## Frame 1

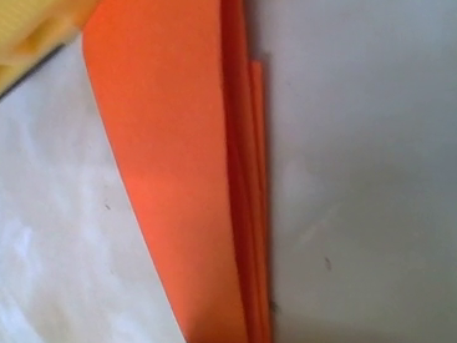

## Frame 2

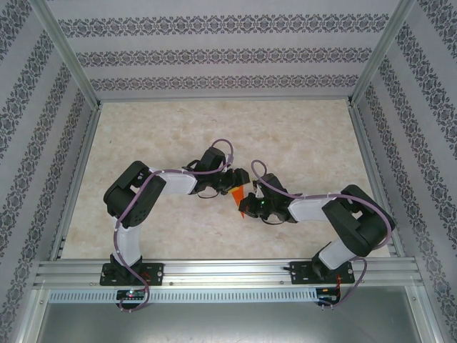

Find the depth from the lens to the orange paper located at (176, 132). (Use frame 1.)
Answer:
3.1 inches
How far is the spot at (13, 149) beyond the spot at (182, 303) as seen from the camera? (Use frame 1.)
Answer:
1.5 inches
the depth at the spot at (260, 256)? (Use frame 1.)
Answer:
3.0 inches
